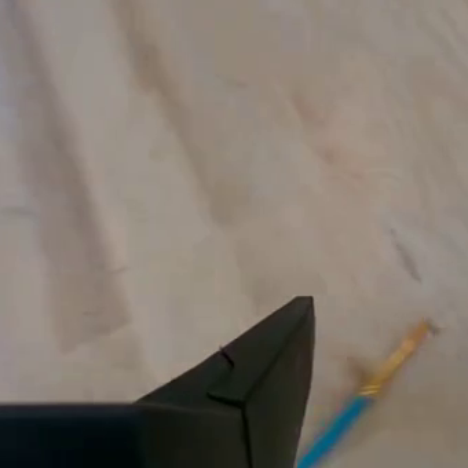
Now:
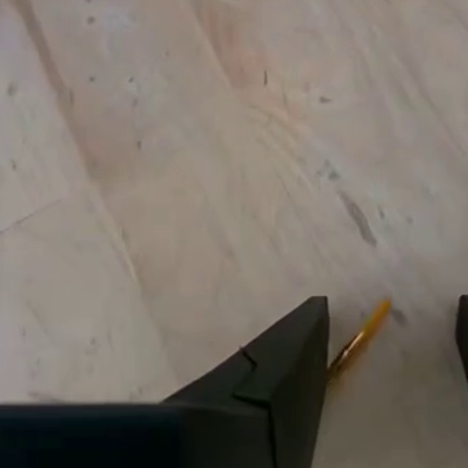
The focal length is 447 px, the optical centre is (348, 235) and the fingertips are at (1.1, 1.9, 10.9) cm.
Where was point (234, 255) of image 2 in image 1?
[321, 283]
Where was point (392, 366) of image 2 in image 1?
[432, 374]
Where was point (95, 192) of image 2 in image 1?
[221, 234]
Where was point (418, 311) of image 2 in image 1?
[449, 329]
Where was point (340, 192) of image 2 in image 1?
[396, 243]
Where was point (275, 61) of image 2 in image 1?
[350, 145]
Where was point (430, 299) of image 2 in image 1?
[456, 319]
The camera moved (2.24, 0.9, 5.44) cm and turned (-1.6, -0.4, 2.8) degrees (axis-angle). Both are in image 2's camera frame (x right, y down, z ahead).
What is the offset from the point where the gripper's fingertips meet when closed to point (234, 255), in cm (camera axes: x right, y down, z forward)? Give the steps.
Match in image 1: (321, 283)
Lens distortion: small
Without the rotation = (321, 283) rotated by (1.6, 0.4, -2.8) degrees = (326, 272)
Shift in x = 326 − 234 = 92 px
Pixels from centre = 326 − 348 = -22 px
Depth = (focal length × move right − pixels from centre × move ahead) / shift = (447 × 2.24 − (-22) × 5.44) / 92 = (1001.28 − (-119.68)) / 92 = 1120.96 / 92 = 12.2 cm
Right of the camera = (x − centre x) × depth / focal length = (234 − 348) × 12.2 / 447 = -3.1 cm
Down from the camera = (y − centre y) × depth / focal length = (255 − 235) × 12.2 / 447 = 0.5 cm
Offset = (right, down, depth) − fingertips = (-3.1, 0.5, 12.2) − (1.1, 1.9, 10.9) = (-4.2, -1.4, 1.3) cm
Would closing now pinch that exact spot? no
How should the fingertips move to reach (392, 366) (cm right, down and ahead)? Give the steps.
Match in image 1: (432, 374)
Lens distortion: small
Without the rotation = (432, 374) rotated by (1.6, 0.4, -2.8) degrees = (441, 356)
Shift in x = 441 − 392 = 49 px
Pixels from centre = 441 − 348 = 93 px
Depth = (focal length × move right − pixels from centre × move ahead) / shift = (447 × 2.24 − 93 × 5.44) / 49 = (1001.28 − 505.92) / 49 = 495.36 / 49 = 10.1 cm
Right of the camera = (x − centre x) × depth / focal length = (392 − 348) × 10.1 / 447 = 1.0 cm
Down from the camera = (y − centre y) × depth / focal length = (366 − 235) × 10.1 / 447 = 3.0 cm
Offset = (right, down, depth) − fingertips = (1.0, 3.0, 10.1) − (1.1, 1.9, 10.9) = (-0.1, 1.1, -0.8) cm
Would closing now pinch that exact spot? yes
